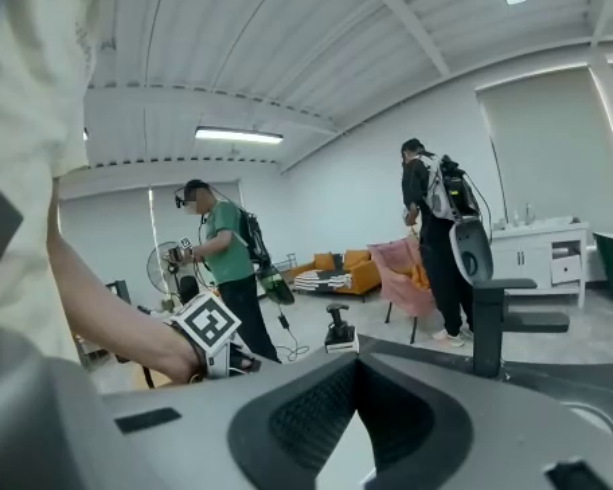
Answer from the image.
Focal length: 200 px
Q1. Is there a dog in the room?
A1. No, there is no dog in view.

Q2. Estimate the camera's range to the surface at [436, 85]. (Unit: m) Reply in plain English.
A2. Measured from the camera, the surface at [436, 85] is 2.05 meters away.

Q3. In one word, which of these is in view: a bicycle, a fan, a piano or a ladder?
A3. Fan

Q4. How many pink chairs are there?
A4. One pink chair.

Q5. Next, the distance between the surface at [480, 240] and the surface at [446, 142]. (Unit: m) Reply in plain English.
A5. The direct distance between the surface at [480, 240] and the surface at [446, 142] works out to 1.95 meters.

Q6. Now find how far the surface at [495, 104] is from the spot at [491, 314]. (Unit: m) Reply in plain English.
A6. The actual distance between the spot at [491, 314] and the surface at [495, 104] is close to 3.11 meters.

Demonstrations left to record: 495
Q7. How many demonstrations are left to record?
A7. There are 495 demonstrations left to record.

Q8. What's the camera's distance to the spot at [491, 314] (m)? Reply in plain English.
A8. Measured from the camera, the spot at [491, 314] is 0.23 meters away.

